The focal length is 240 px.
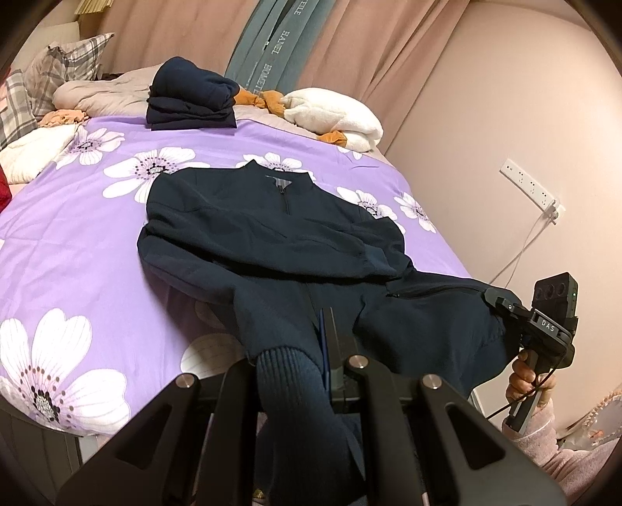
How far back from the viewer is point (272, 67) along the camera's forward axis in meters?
1.112

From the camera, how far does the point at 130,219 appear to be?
1.004ft

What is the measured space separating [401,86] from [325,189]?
1.343 metres

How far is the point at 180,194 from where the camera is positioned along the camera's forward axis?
0.350m

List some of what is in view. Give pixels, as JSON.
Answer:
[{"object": "purple bedspread", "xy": [78, 241]}, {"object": "navy jacket", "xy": [272, 233]}]

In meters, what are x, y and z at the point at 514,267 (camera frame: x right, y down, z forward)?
(0.933, 0.055, 0.805)

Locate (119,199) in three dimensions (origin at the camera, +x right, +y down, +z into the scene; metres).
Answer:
(-0.345, -0.101, 0.321)

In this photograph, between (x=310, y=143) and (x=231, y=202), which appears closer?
(x=231, y=202)

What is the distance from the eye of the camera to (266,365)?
0.073 meters

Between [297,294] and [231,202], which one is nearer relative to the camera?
[297,294]

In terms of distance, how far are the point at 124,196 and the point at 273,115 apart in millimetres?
731

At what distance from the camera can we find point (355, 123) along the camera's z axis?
34.86 inches

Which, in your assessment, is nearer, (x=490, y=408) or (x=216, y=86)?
(x=216, y=86)

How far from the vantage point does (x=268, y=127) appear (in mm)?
747

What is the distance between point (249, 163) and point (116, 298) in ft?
1.502

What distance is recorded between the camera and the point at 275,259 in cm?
33.7

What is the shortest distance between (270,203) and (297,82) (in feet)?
4.018

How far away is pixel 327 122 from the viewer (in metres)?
0.890
